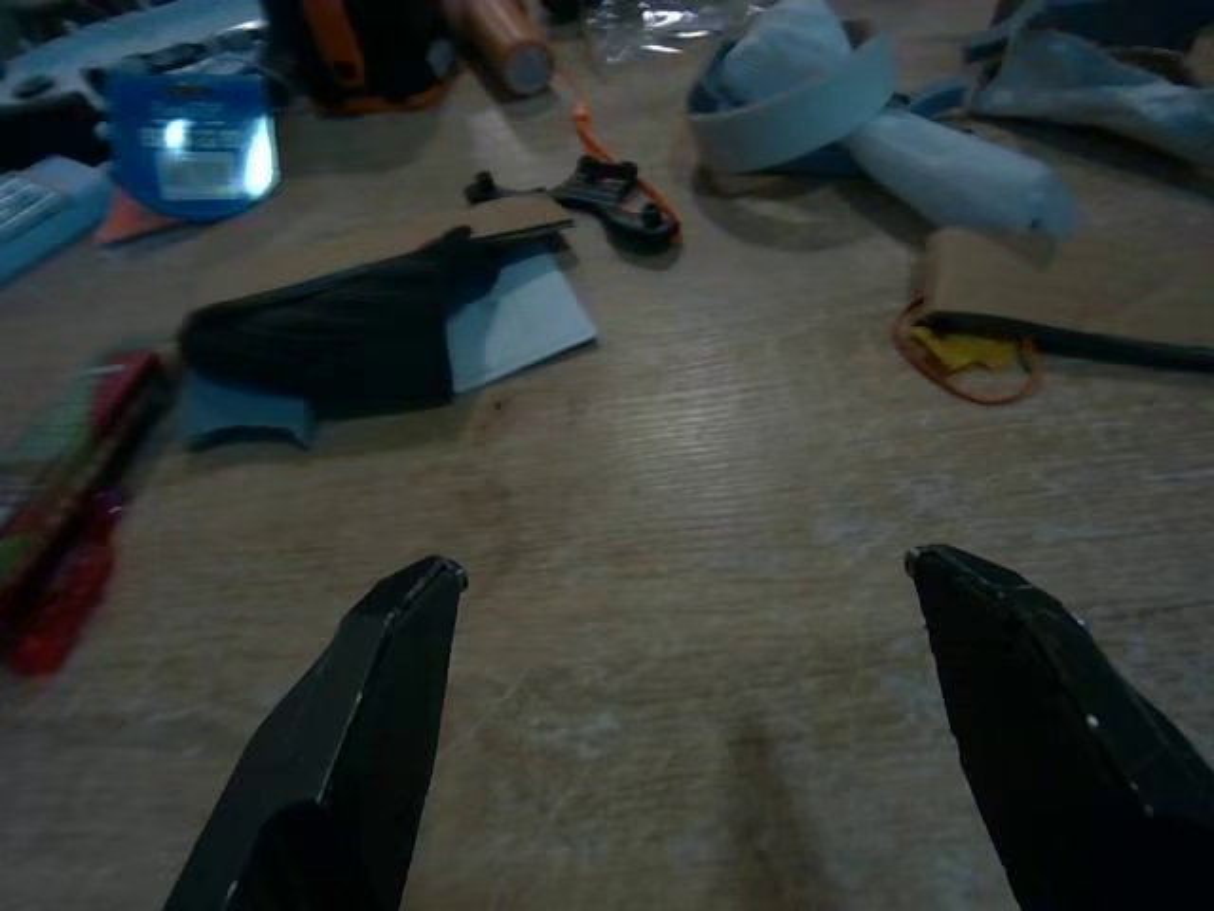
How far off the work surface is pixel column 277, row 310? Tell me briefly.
It's 30mm up.
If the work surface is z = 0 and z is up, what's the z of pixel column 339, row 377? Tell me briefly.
It's 16mm up.
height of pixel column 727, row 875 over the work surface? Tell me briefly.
Its height is 0mm.
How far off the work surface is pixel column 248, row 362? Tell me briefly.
Its height is 23mm.
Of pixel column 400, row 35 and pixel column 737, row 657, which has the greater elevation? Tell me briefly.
Pixel column 400, row 35 is higher.
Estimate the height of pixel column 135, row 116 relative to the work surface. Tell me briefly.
Its height is 43mm.
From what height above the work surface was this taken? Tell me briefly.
It's 174mm up.
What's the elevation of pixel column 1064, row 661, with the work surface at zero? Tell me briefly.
Its height is 97mm.
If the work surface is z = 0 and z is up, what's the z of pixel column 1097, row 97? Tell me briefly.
Its height is 18mm.
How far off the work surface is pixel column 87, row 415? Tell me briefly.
It's 24mm up.
